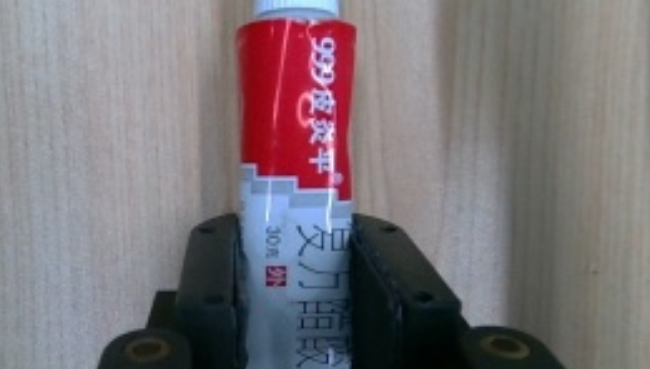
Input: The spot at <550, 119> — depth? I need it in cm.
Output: 12.0 cm or so.
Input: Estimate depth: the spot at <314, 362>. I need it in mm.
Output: Close to 79 mm.
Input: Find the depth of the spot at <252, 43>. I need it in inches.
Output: The depth is 3.0 in.
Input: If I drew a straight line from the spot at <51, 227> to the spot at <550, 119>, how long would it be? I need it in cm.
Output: ~10.4 cm
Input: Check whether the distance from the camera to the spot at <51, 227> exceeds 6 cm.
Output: Yes.
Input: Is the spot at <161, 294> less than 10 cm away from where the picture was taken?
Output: Yes.
